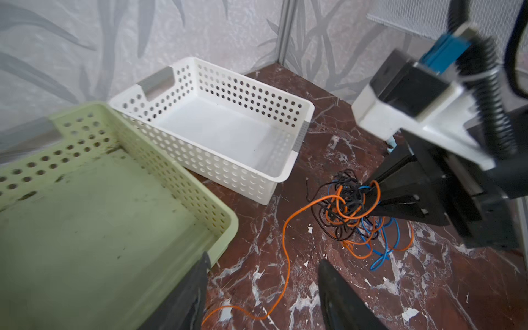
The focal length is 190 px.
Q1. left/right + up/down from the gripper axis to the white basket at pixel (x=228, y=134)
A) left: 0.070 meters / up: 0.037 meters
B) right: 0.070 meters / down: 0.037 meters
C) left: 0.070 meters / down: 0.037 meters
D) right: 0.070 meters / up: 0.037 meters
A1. C) left: 0.070 meters / down: 0.037 meters

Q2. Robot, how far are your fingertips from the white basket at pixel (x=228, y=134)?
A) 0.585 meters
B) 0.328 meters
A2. B) 0.328 meters

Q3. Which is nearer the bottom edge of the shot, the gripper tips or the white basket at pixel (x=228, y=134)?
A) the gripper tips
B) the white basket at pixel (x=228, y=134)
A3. A) the gripper tips

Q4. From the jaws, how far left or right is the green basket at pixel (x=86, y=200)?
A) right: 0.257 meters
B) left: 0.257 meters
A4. B) left: 0.257 meters

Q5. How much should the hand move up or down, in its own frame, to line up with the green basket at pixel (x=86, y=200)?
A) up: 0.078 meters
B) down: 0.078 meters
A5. B) down: 0.078 meters

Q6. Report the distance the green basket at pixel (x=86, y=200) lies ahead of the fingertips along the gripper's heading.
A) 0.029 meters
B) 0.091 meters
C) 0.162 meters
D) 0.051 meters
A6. C) 0.162 meters

